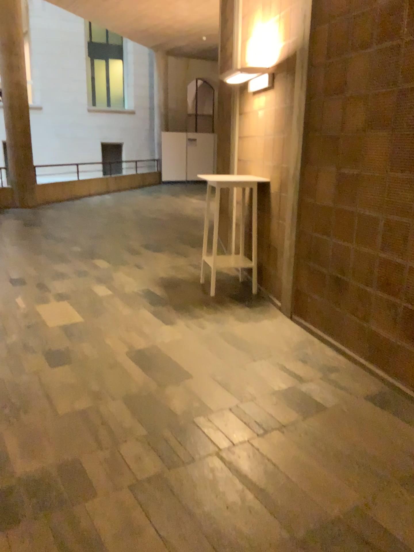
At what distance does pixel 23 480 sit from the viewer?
6.86 ft

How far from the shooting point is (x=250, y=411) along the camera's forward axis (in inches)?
105

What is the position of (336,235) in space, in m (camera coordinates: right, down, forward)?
(0.94, -0.29, 3.39)

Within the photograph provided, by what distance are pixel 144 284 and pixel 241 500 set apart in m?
3.18

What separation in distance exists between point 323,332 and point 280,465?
5.23ft

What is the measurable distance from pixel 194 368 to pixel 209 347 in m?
0.37

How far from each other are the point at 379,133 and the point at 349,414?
1710 mm

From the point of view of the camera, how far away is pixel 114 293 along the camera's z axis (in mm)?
4676

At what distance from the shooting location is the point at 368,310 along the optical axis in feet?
10.2

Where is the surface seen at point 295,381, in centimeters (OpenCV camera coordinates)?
(57, 70, 303)

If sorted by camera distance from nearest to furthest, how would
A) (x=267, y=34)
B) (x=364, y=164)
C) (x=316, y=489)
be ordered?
1. (x=316, y=489)
2. (x=364, y=164)
3. (x=267, y=34)

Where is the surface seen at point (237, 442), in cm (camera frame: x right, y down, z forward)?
(15, 87, 240)

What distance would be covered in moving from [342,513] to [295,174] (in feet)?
8.61

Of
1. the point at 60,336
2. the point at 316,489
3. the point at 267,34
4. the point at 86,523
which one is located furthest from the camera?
the point at 267,34

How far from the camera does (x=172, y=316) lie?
4102mm

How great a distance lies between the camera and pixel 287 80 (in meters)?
3.95

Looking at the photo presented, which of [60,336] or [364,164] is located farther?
[60,336]

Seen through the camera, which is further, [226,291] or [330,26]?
[226,291]

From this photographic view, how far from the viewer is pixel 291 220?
155 inches

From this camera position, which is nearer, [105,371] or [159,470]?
[159,470]

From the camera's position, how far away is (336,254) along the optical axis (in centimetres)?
341

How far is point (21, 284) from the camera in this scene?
4.89 m

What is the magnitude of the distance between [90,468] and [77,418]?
0.43 metres
